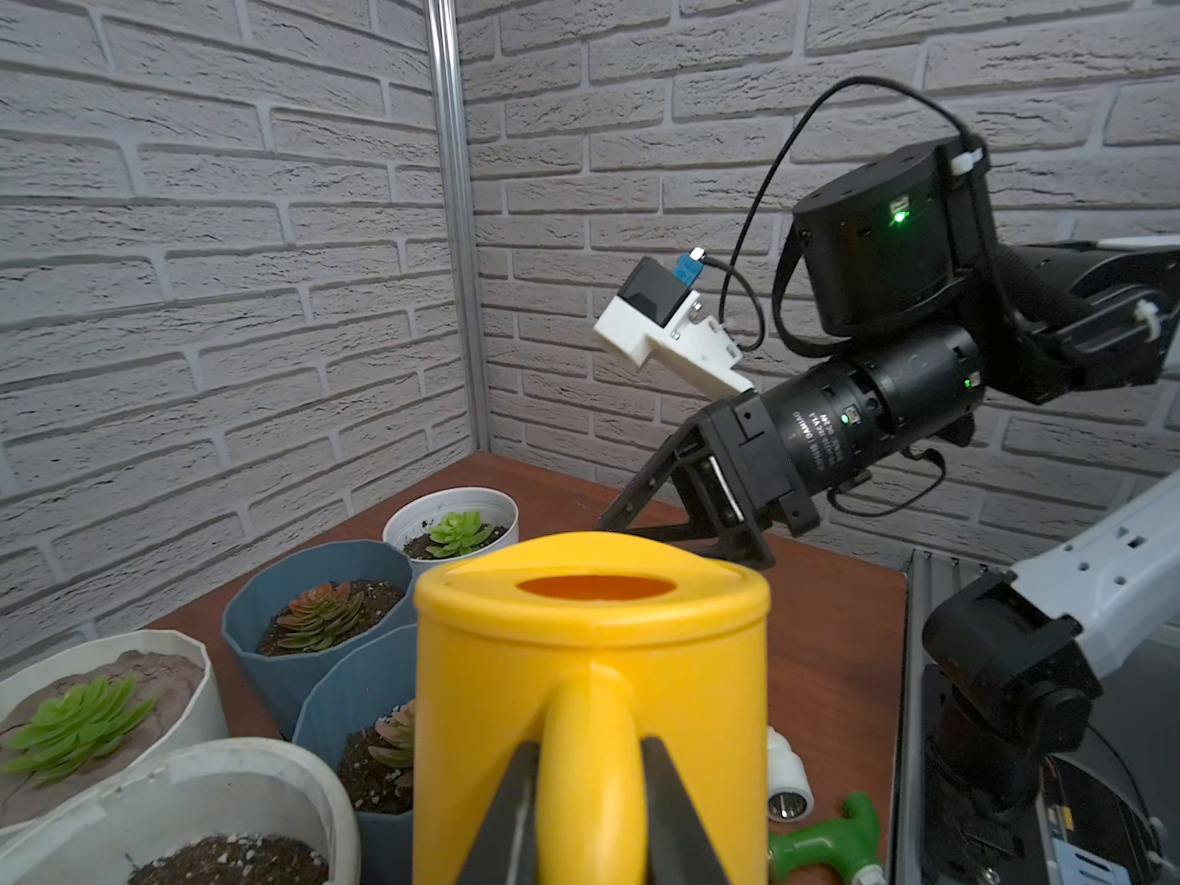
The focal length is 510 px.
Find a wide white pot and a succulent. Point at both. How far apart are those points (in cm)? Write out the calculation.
Wide white pot: pixel (490, 501), depth ≈ 52.9 cm
Succulent: pixel (83, 724), depth ≈ 29.6 cm
Offset across the image ≈ 22.0 cm
Depth offset = 52.9 - 29.6 = 23.3 cm
Straight-line distance = √(offset across the image² + depth offset²) = √(22.0² + 23.3²) = 32.0 cm
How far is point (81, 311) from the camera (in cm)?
48.9
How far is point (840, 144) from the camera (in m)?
0.550
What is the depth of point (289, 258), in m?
0.643
